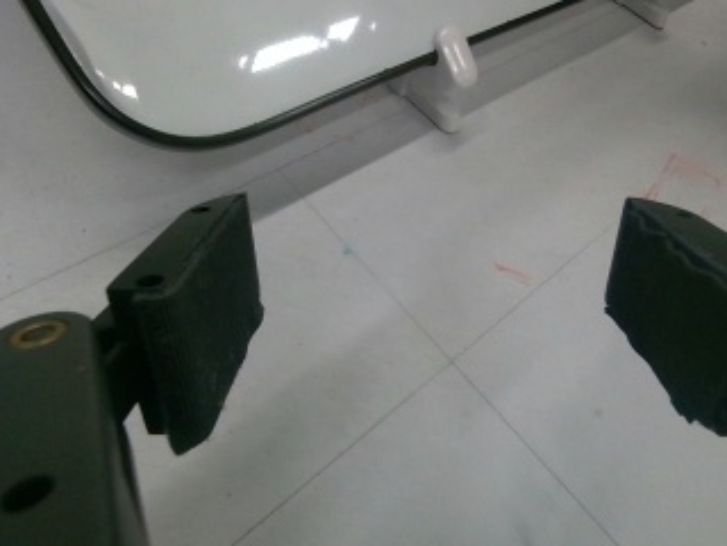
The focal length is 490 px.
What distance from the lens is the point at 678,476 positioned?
13.7cm

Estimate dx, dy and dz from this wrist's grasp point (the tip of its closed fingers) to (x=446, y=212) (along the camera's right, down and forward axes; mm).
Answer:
(17, -18, 73)

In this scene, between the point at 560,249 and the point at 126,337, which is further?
the point at 560,249

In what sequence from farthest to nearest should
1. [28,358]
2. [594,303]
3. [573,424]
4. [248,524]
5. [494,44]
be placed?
[494,44] > [594,303] > [573,424] > [248,524] > [28,358]

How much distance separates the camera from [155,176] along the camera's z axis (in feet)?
0.571

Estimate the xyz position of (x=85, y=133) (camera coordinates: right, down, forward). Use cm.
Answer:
(-9.7, -4.9, 18.0)

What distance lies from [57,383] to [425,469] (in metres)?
0.095

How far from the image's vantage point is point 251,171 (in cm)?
18.0

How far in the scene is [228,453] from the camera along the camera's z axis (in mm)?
129

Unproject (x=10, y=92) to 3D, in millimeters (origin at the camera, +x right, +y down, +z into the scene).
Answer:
(-126, -65, 187)

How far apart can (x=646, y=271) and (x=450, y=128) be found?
128 mm

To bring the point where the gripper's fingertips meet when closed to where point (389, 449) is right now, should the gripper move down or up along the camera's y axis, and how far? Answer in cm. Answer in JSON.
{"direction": "down", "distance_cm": 5.2}

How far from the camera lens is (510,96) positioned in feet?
0.722

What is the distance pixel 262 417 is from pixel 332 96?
10.1 centimetres

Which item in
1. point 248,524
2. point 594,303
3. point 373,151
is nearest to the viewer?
point 248,524

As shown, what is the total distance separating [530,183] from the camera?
0.193 metres

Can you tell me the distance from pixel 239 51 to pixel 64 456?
12.3 cm

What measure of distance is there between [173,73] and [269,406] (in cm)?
9.4

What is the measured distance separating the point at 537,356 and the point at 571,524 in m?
0.048

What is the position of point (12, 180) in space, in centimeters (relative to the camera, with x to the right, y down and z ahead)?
(-11.2, -3.0, 16.7)

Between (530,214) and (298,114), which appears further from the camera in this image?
(530,214)

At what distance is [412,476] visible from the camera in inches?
5.12

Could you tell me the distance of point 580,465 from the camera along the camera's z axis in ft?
0.445

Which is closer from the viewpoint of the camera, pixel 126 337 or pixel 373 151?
pixel 126 337

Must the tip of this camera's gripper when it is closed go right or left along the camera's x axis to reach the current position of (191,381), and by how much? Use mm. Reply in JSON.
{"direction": "left", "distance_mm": 40}

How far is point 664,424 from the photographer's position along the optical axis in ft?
0.476

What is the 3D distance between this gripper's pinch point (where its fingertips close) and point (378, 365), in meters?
0.051
